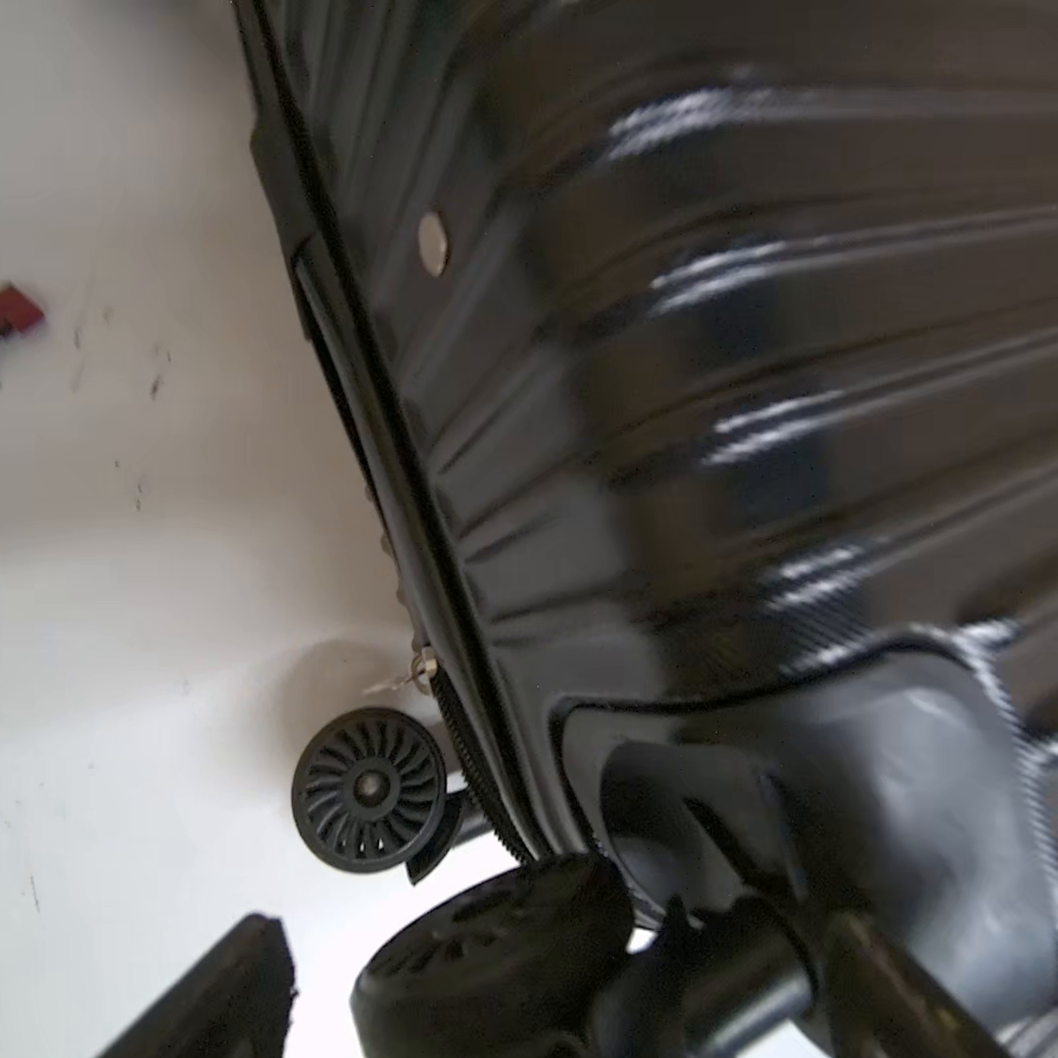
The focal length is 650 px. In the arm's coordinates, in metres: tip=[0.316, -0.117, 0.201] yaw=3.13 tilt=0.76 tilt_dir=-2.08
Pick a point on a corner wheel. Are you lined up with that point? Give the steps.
Corner wheel: pixel (497, 957)
Going straight down, the gripper lands at: (542, 932)
Error right in the picture ≈ -0.006 m
Error up in the picture ≈ -0.002 m
Picture right, in the arm's axes = (cos(yaw), sin(yaw)) = (cos(3.13), sin(3.13)) = (-1.000, 0.012)
Picture up, in the arm's axes = (-sin(yaw), cos(yaw)) = (-0.012, -1.000)
Move = error right × picture right + error up × picture up = -0.006 × (-1.000, 0.012) + (-0.002) × (-0.012, -1.000) = (0.006, 0.002) m
New position = tip + move = (0.316, -0.117) + (0.006, 0.002) = (0.322, -0.115) m
Distance to move = √(0.006² + 0.002²) = 0.006 m
Lined up (within 0.02 m)? 0.006 < 0.02, so yes
